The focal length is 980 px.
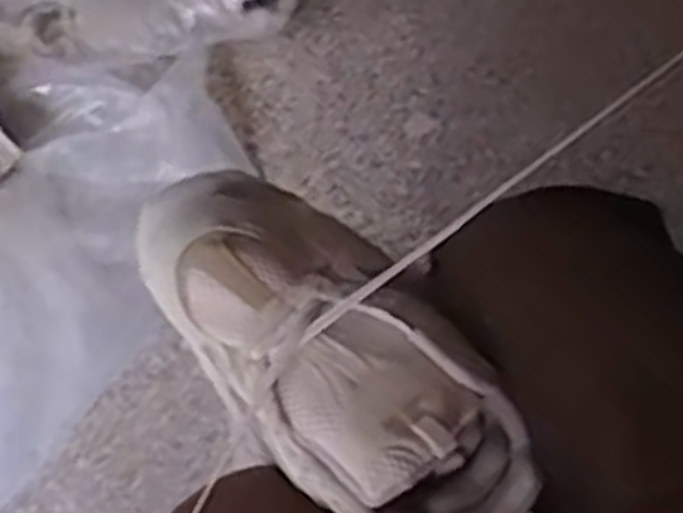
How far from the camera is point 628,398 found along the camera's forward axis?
0.470m

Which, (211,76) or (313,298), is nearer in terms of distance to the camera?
(313,298)

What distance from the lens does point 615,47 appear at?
109.8 centimetres

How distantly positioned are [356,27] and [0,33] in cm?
39.2

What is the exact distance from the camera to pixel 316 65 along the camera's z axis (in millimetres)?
1167

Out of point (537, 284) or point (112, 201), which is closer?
point (537, 284)

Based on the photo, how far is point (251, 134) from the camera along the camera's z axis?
113.6 cm

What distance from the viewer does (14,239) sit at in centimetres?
111.7

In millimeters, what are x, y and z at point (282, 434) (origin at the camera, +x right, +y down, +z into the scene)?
(-27, 84, 479)

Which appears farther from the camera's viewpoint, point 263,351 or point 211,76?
point 211,76

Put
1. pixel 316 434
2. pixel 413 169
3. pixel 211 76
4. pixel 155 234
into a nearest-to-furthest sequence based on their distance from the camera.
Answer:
pixel 316 434
pixel 155 234
pixel 413 169
pixel 211 76

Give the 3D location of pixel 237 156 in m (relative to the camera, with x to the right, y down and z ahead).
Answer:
(-0.111, -0.111, 1.123)

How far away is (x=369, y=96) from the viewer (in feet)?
3.711

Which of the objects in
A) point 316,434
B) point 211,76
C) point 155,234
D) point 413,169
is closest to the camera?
point 316,434

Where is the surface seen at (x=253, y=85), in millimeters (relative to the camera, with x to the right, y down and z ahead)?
(-99, -198, 1171)

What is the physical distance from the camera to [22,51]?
3.869ft

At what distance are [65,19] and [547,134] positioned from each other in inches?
22.58

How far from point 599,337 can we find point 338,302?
0.437 feet

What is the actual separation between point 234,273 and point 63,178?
66.4 centimetres

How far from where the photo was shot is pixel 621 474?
0.454 meters

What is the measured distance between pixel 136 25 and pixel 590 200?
68.4 centimetres

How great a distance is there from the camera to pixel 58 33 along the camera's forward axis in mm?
1208

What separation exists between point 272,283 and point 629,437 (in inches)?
7.67
